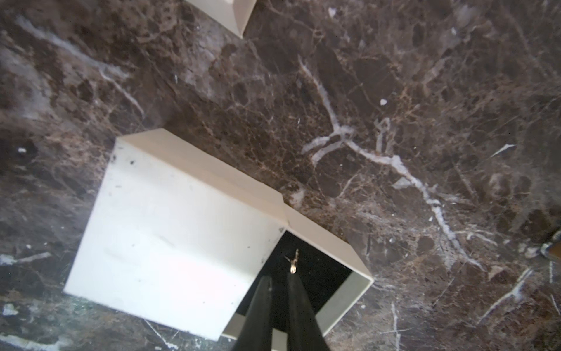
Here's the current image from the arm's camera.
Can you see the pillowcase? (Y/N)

N.

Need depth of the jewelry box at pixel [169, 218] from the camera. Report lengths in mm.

87 mm.

